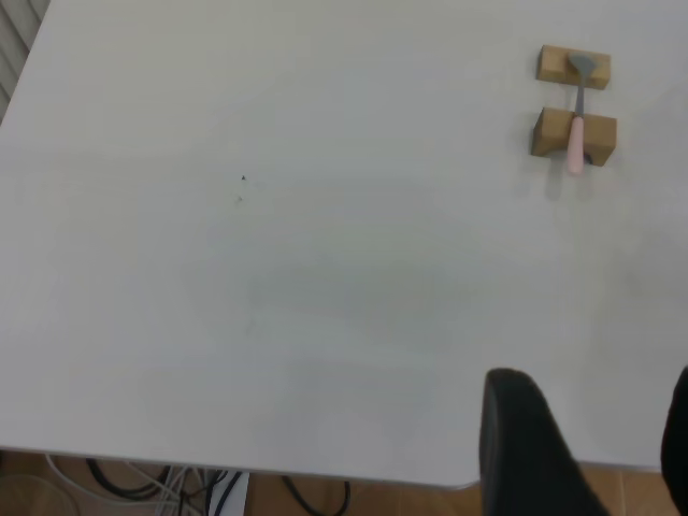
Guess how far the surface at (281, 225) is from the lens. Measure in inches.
~20.5 in
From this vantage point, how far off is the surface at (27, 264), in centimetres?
~50.1 cm
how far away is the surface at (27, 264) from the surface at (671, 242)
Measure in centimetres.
~49.5 cm
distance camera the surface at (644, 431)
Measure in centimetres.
~45.7 cm
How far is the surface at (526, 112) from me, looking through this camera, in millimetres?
~571 mm
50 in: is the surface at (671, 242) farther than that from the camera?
nope
